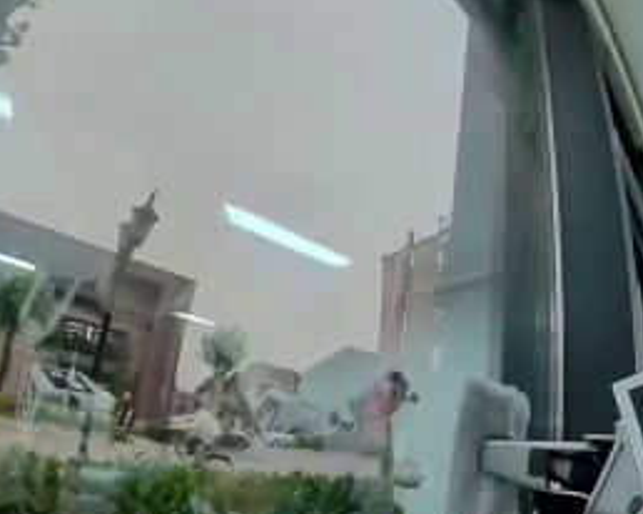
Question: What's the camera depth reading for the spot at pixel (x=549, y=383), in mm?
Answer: That's 474 mm.

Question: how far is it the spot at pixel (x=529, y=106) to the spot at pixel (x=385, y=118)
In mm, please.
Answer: roughly 387 mm

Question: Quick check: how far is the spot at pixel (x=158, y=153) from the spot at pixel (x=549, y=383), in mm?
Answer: Around 593 mm.

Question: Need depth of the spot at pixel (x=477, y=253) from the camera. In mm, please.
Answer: The spot at pixel (x=477, y=253) sits about 655 mm away.

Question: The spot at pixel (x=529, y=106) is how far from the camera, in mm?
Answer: Its depth is about 771 mm.

